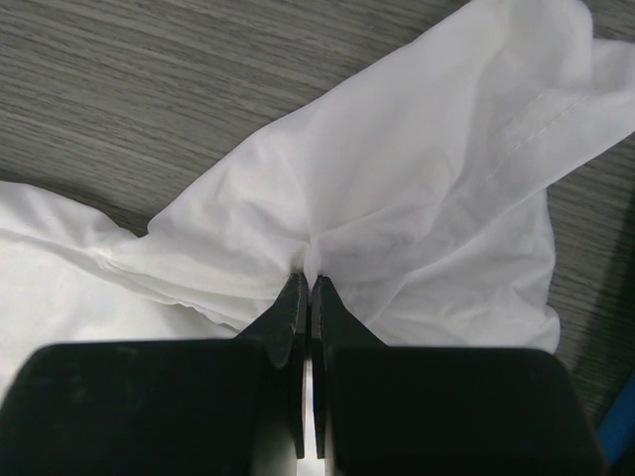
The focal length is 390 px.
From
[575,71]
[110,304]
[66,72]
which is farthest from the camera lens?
[110,304]

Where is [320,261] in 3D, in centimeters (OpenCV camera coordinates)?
(0.1, 0.9, 14.7)

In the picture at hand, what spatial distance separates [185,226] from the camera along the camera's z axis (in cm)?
15.1

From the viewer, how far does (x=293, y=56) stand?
0.131 m

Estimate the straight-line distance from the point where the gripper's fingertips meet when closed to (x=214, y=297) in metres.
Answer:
0.041

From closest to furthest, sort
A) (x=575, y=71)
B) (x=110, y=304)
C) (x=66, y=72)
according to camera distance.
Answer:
(x=575, y=71)
(x=66, y=72)
(x=110, y=304)

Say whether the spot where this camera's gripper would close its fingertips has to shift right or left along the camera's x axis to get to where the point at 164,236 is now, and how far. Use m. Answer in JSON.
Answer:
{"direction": "left", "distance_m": 0.058}

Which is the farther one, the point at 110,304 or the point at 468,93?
the point at 110,304

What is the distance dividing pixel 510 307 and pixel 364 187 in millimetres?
71

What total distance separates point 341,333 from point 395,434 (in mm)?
58

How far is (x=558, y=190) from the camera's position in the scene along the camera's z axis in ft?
0.441

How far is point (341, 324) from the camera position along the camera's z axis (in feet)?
0.308

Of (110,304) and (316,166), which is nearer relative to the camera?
(316,166)

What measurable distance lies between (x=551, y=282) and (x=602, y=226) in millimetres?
26

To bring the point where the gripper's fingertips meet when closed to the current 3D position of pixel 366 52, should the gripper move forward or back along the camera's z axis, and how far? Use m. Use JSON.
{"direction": "back", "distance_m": 0.022}

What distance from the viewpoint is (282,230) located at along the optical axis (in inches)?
5.77

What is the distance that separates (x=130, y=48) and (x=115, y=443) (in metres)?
0.144

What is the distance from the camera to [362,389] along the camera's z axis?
0.106 ft

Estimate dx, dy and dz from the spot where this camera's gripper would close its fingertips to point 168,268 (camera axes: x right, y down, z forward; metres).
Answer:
(-0.057, -0.006, 0.004)

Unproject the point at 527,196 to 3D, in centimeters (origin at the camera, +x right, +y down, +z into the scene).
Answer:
(7.1, -1.4, 13.1)

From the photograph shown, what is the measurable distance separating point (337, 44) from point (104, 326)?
152mm

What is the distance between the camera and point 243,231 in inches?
5.81

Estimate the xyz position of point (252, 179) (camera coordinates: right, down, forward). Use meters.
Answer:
(-0.024, -0.021, 0.142)

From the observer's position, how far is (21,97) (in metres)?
0.147

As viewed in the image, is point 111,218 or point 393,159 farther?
point 111,218

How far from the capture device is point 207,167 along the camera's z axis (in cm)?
14.6

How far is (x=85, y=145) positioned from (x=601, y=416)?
23.6 cm
